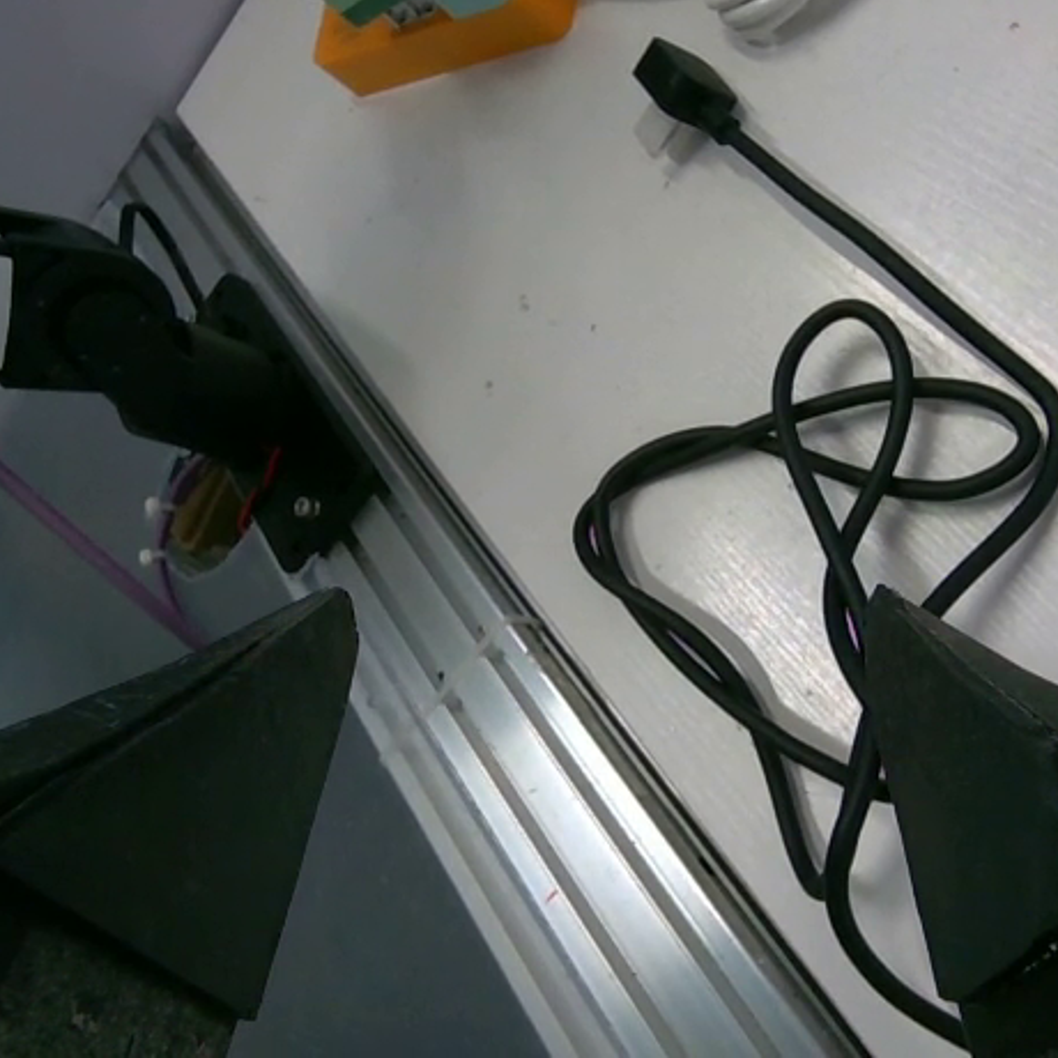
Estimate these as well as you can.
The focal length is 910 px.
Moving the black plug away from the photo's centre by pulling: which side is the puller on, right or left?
right
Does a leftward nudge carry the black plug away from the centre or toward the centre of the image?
toward the centre
